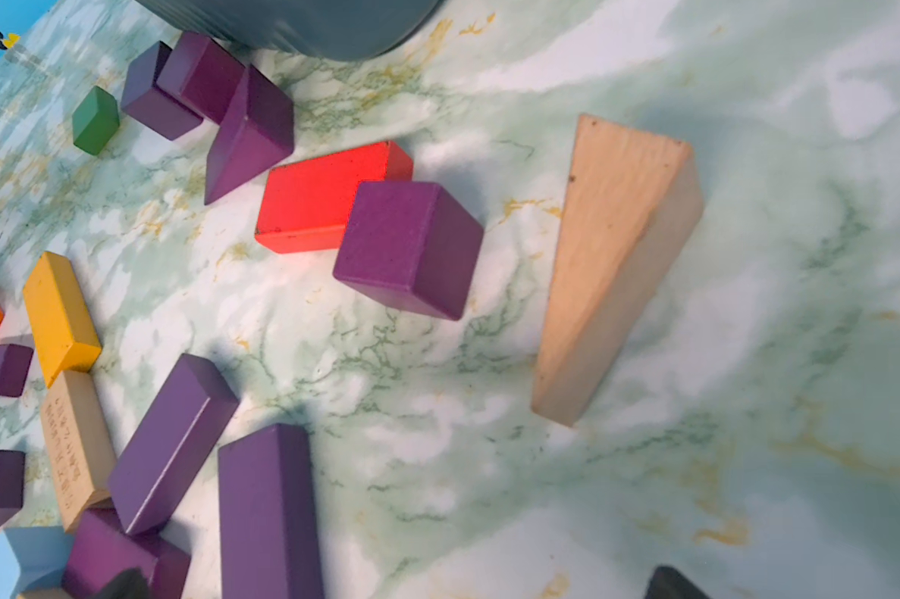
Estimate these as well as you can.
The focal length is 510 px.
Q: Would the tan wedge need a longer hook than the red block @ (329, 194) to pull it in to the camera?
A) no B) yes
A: A
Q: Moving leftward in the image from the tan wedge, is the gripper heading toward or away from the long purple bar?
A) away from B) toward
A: B
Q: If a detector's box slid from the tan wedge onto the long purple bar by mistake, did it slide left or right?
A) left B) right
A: A
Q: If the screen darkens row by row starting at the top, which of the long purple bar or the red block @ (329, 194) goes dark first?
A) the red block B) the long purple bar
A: A
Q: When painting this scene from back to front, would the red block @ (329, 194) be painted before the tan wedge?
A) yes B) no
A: A
